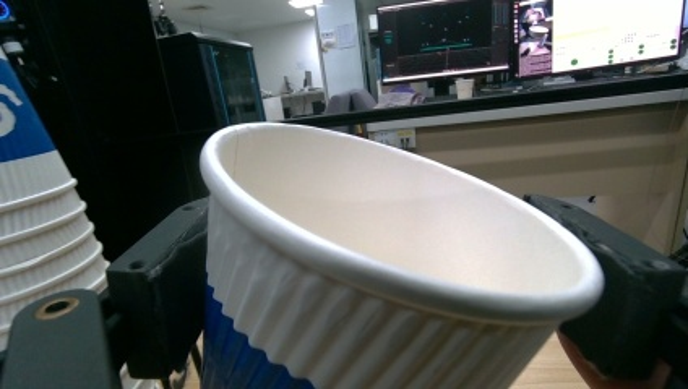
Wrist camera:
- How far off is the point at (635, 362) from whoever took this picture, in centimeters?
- Maybe 6.4 cm.
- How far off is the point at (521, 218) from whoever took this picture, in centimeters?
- Maybe 8.6 cm.
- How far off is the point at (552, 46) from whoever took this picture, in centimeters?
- Maybe 155.7 cm.
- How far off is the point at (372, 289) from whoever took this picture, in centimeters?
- Maybe 4.5 cm.
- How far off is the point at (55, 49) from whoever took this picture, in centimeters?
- Maybe 112.9 cm.
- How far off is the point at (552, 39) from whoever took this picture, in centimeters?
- Maybe 154.9 cm.
